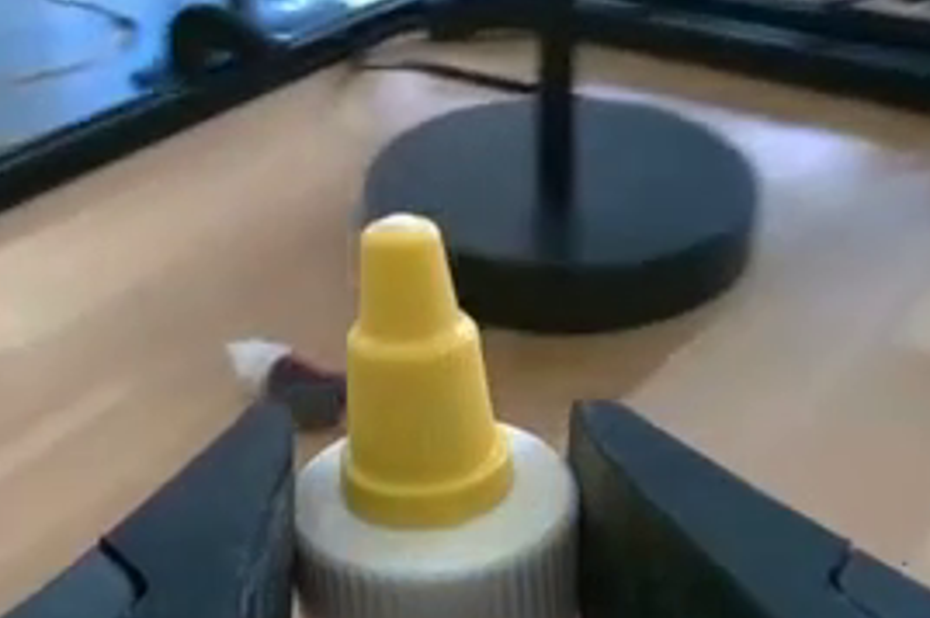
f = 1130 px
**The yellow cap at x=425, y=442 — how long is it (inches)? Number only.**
1.0

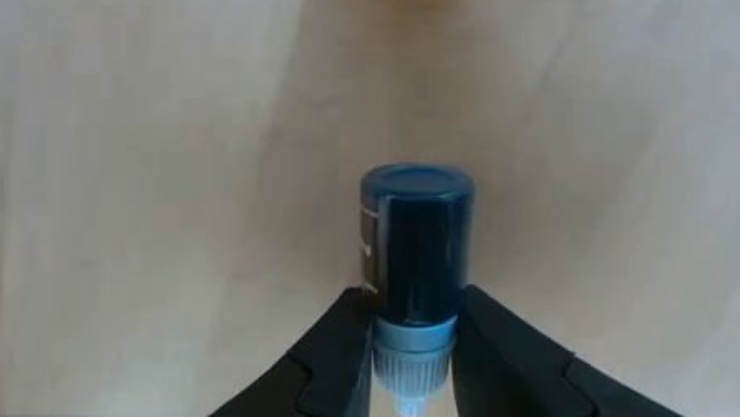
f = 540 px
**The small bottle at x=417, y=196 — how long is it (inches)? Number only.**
1.8

